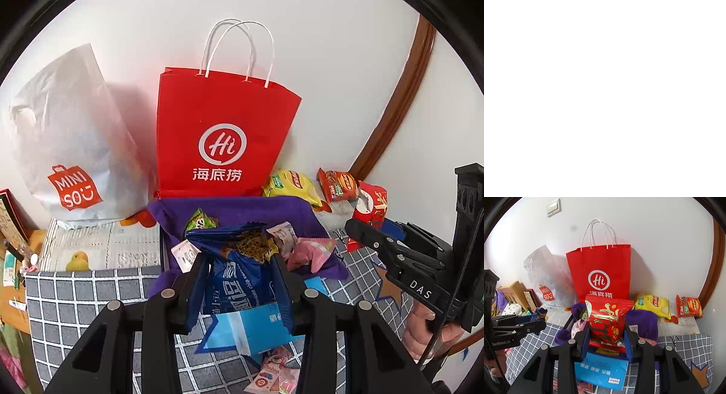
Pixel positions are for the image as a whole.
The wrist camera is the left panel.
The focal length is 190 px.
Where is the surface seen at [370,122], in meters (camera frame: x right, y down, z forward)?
(0.457, -0.305, 0.467)

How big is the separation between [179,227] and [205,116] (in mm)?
208

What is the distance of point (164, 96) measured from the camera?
210mm

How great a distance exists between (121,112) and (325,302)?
0.409 meters

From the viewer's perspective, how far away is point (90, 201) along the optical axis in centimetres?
24.4

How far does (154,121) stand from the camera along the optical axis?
319 mm

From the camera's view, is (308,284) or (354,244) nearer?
(354,244)

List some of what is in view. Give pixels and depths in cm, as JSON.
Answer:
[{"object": "dark blue foil cookie packet", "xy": [236, 273], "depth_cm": 10.7}, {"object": "purple cloth bin", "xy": [242, 209], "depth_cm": 41.0}]

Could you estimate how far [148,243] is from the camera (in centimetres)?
31.2

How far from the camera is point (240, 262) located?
10.8 cm

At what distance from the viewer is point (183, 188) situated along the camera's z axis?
357 mm

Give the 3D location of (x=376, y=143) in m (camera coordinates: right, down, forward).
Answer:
(0.506, -0.244, 0.509)

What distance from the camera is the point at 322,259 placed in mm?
317

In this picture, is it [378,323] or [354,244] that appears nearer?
[378,323]

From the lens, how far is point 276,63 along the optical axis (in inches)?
11.34

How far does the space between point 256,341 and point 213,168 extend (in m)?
0.294

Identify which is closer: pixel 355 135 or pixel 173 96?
pixel 173 96

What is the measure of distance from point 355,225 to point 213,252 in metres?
0.129
